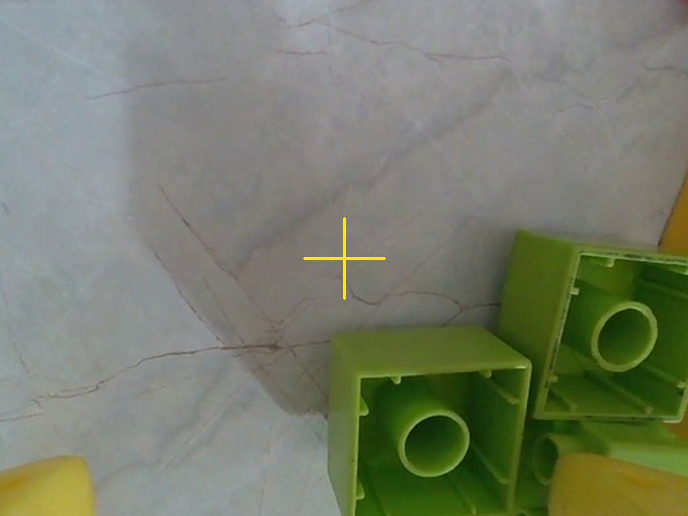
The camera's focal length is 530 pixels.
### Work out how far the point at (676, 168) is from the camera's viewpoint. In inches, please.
4.6 inches

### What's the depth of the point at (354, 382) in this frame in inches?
3.4 inches

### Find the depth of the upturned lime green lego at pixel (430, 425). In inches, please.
3.9 inches

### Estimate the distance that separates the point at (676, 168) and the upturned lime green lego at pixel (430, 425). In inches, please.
3.0 inches

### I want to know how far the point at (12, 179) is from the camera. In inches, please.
3.5 inches

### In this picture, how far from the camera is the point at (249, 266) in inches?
4.0 inches

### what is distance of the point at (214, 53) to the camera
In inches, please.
3.7 inches

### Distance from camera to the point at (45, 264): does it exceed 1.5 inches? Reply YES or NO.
YES

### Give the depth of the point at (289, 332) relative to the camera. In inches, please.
4.2 inches

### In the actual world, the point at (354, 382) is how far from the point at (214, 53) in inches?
2.4 inches

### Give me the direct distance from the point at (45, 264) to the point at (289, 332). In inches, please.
1.9 inches

